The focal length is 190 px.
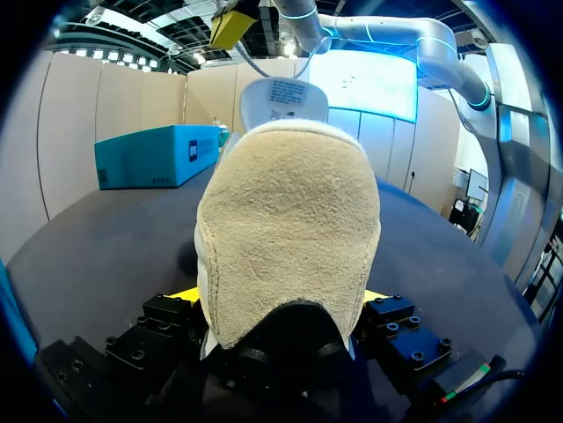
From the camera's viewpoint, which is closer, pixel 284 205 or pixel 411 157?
pixel 284 205

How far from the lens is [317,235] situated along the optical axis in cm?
5.7

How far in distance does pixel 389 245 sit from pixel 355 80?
67.89 inches

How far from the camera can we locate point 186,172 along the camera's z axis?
0.406 m

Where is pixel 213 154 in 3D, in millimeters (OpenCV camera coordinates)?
(-238, -218, 609)

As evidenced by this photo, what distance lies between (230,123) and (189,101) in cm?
83.4

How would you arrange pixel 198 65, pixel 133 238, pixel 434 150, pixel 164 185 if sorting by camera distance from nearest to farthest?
pixel 133 238
pixel 164 185
pixel 434 150
pixel 198 65

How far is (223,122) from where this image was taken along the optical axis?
224.6cm

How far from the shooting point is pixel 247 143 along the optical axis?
54mm

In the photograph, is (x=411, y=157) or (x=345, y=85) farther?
(x=411, y=157)

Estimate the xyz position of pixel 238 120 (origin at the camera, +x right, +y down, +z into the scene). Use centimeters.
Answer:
(-54.6, -126.8, 220.2)

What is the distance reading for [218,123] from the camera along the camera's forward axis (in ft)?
5.888

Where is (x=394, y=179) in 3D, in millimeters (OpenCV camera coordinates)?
(1517, -483, 2098)

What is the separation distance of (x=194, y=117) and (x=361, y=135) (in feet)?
7.581

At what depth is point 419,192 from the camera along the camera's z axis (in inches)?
81.24

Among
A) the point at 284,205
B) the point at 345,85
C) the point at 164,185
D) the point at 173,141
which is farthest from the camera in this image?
the point at 345,85

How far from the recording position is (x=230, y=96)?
2.073 metres

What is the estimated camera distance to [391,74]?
1070 mm

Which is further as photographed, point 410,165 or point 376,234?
point 410,165

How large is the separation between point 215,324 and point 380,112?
5.940 feet

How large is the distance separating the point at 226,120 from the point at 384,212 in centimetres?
248.0

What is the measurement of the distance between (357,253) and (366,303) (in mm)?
37

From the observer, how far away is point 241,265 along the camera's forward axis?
0.057 meters
